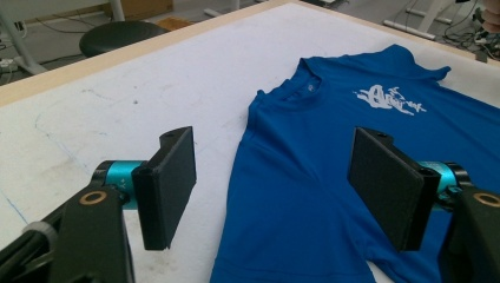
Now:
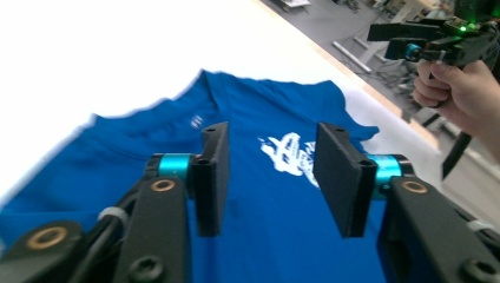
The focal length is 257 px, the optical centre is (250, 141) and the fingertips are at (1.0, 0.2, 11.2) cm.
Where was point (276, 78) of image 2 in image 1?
[351, 52]
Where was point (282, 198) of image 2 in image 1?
[382, 122]
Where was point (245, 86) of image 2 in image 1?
[332, 62]
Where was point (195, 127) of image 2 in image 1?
[311, 91]
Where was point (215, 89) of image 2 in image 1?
[312, 68]
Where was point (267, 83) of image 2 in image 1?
[345, 57]
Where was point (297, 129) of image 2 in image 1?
[378, 81]
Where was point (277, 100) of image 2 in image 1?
[357, 66]
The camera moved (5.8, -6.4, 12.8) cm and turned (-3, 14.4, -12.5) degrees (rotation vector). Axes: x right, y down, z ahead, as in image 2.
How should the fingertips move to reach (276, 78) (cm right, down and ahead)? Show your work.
In image 1: (351, 52)
Lens distortion: small
Corrected for the turn = (351, 52) rotated by (3, -14.4, 12.5) degrees = (300, 60)
Parallax in x = 300 − 276 = 24 px
Pixels from centre = 300 − 250 = 50 px
Depth = (focal length × move right − pixels from centre × move ahead) ÷ parallax = (257 × 5.8 − 50 × 12.8) ÷ 24 = (1490.6 − 640) ÷ 24 = 850.6 ÷ 24 = 35.4 cm
Right of the camera = (x − centre x) × depth ÷ focal length = (276 − 250) × 35.4 ÷ 257 = 3.6 cm
Down from the camera = (y − centre y) × depth ÷ focal length = (78 − 141) × 35.4 ÷ 257 = -8.7 cm
Offset = (right, down, depth) − fingertips = (3.6, -8.7, 35.4) − (1.0, 0.2, 11.2) = (2.6, -8.9, 24.2) cm
Would closing now pinch that exact spot? no
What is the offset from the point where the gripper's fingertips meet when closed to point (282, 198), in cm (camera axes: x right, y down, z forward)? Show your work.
In image 1: (382, 122)
Lens distortion: small
Corrected for the turn = (382, 122) rotated by (3, -14.4, 12.5) degrees = (311, 131)
Parallax in y = 131 − 198 = -67 px
Pixels from centre = 131 − 141 = -10 px
Depth = (focal length × move down − pixels from centre × move ahead) ÷ parallax = (257 × (-6.4) − (-10) × 12.8) ÷ (-67) = (-1644.8 − (-128)) ÷ (-67) = -1516.8 ÷ (-67) = 22.6 cm
Right of the camera = (x − centre x) × depth ÷ focal length = (282 − 250) × 22.6 ÷ 257 = 2.8 cm
Down from the camera = (y − centre y) × depth ÷ focal length = (198 − 141) × 22.6 ÷ 257 = 5.0 cm
Offset = (right, down, depth) − fingertips = (2.8, 5.0, 22.6) − (1.0, 0.2, 11.2) = (1.8, 4.8, 11.4) cm
Would closing now pinch that exact spot? no
